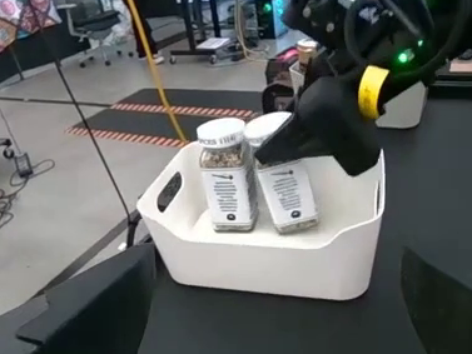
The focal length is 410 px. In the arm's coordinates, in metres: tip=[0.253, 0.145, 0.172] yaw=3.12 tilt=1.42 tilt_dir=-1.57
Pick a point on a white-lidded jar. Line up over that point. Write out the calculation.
White-lidded jar: pixel (225, 160)
Where the gripper would land: below the picture
Gap right in the picture ≈ -0.037 m
Gap up in the picture ≈ 0.254 m
Picture right, in the arm's axes = (cos(yaw), sin(yaw)) = (cos(3.12), sin(3.12)) = (-1.000, 0.022)
Picture up, in the arm's axes = (-sin(yaw), cos(yaw)) = (-0.022, -1.000)
Move = gap right * picture right + gap up * picture up = -0.037 * (-1.000, 0.022) + 0.254 * (-0.022, -1.000) = (0.031, -0.255) m
Target = tip + move = (0.253, 0.145) + (0.031, -0.255) = (0.284, -0.110) m
Length of the move = sqrt(0.031^2 + (-0.255)^2) = 0.257 m
Lined up already (within 0.02 m)? 0.257 >= 0.02, so no
